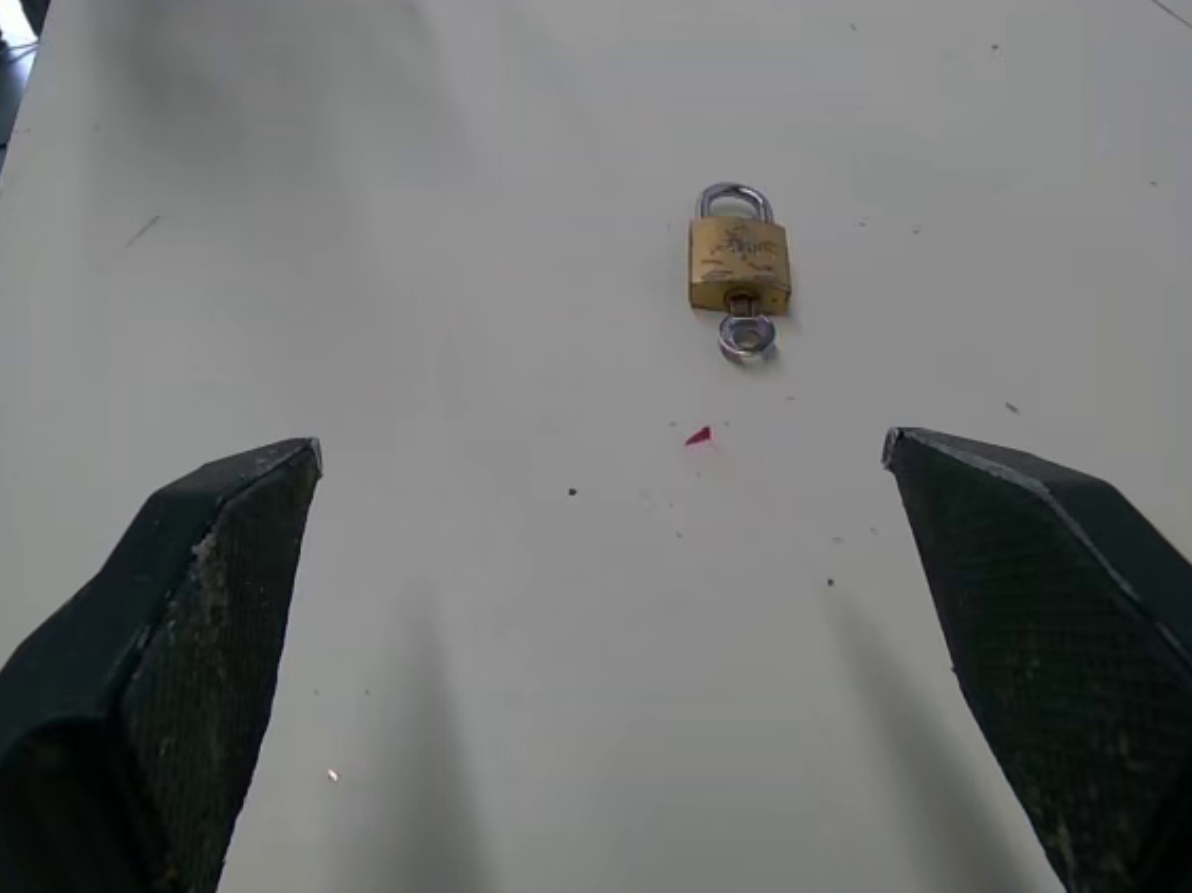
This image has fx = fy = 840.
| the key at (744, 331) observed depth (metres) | 0.202 |
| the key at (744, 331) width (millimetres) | 12 |
